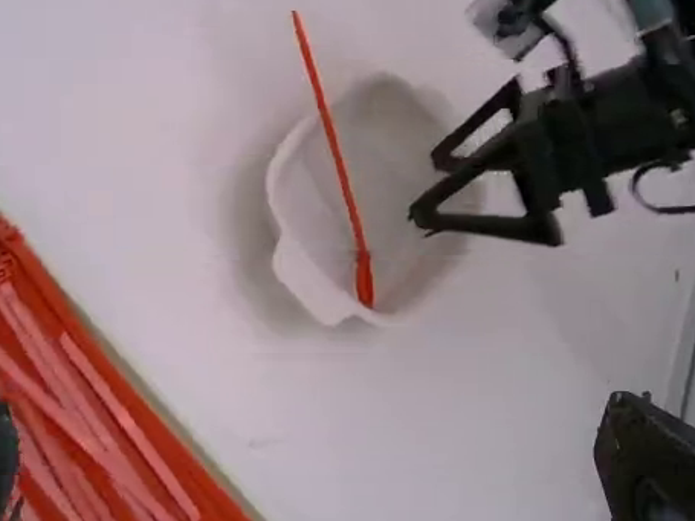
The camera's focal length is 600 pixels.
How far does the arm still need to advance before the fingertips are even with the shallow white dish located at (281, 223)?
(a) 16.3 centimetres
(b) 24.2 centimetres
(c) 7.4 centimetres
(d) 10.9 centimetres
(b)
How should I move, left or right, to get my gripper in line with the shallow white dish located at (281, 223)?
(a) left
(b) right
(a)
